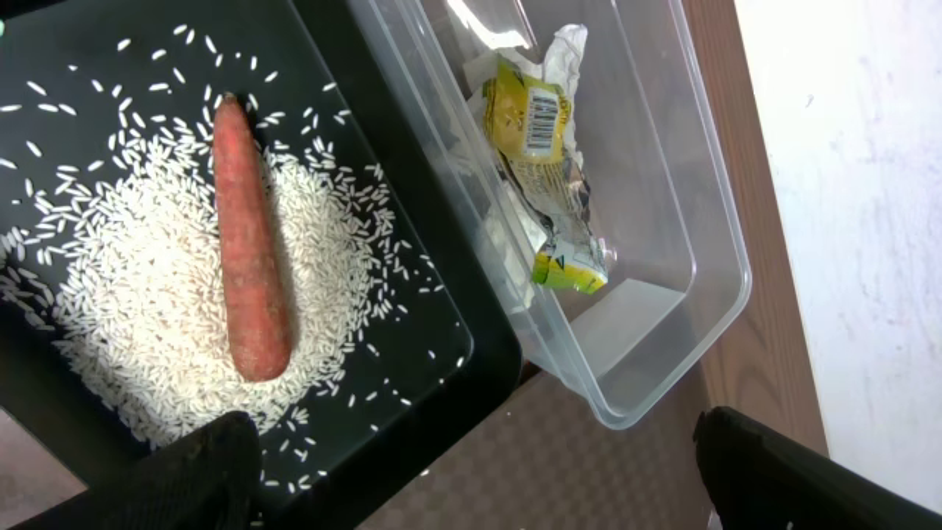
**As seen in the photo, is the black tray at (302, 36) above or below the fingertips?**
above

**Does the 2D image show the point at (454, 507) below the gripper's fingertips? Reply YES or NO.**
YES

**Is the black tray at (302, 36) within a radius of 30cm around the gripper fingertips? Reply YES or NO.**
YES

